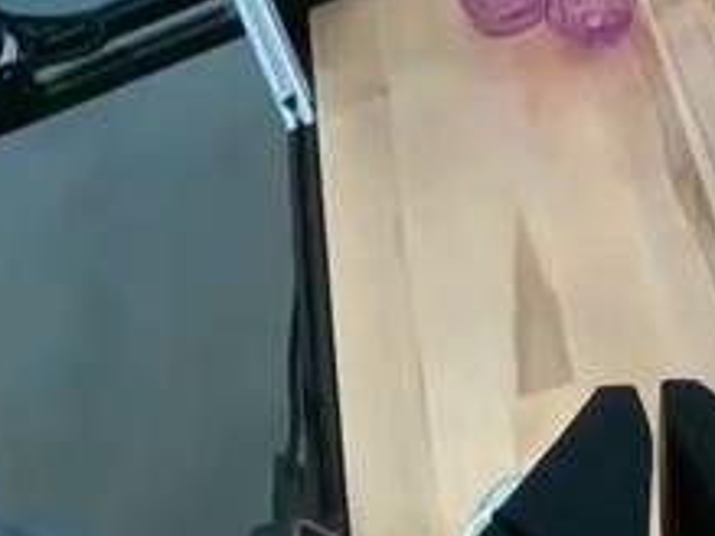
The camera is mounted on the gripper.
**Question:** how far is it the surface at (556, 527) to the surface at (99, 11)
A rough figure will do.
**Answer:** The distance is about 842 mm.

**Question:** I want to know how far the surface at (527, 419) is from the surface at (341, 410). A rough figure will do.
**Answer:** They're about 112 mm apart.

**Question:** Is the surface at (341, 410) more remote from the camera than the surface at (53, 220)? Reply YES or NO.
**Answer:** NO

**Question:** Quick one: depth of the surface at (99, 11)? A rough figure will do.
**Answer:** 859 mm, roughly.

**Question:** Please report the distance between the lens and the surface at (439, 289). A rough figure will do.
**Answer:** It's about 611 mm away.

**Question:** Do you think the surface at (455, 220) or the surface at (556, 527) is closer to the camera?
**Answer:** The nearer one is the surface at (556, 527).

